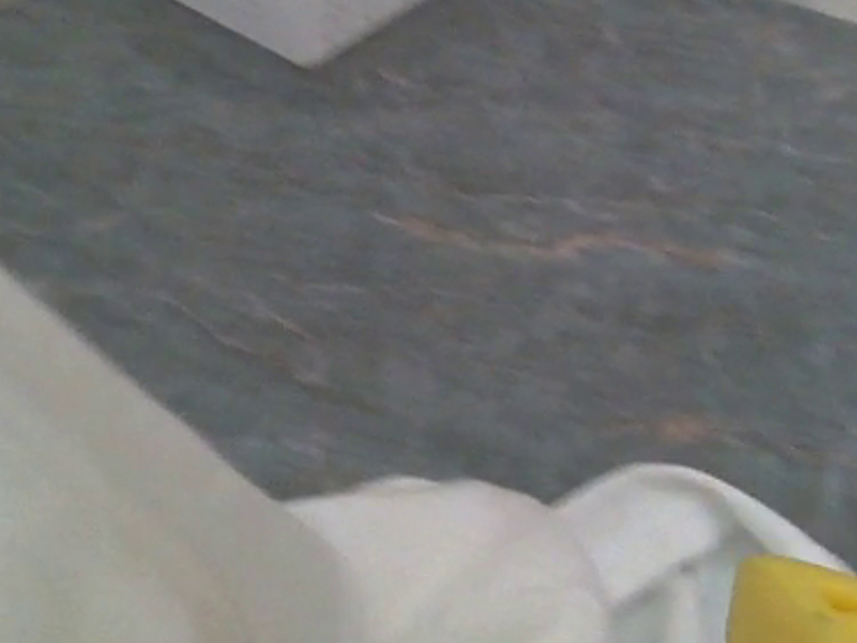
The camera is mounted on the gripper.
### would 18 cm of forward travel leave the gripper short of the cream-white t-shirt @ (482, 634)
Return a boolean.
false

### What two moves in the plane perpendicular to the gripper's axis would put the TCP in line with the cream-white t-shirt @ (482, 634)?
right 0.4 cm, down 13.0 cm

